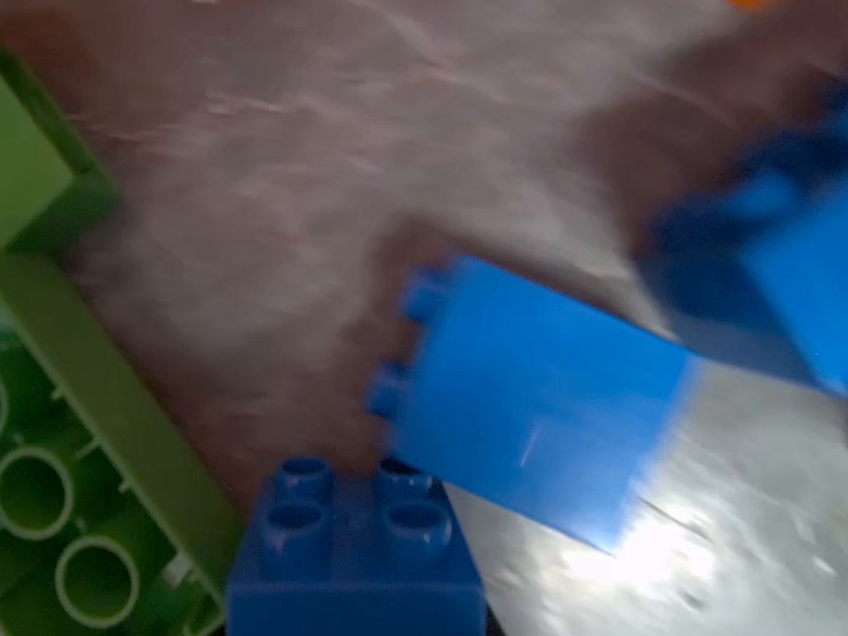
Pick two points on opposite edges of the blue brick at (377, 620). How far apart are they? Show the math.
Real span: about 3.0 cm
Endpoints: (227, 620), (484, 620)
Apparent span = 484 - 227 = 257 px
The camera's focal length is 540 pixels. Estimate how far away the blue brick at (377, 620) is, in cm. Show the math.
Depth = focal length * real span / apparent span = 540 * 3.0 / 257 = 6.3 cm
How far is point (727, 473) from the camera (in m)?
0.094
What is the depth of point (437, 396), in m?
0.082
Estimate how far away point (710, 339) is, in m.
0.082
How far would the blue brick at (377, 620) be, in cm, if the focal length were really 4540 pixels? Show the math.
Depth = focal length * real span / apparent span = 4540 * 3.0 / 257 = 53.0 cm
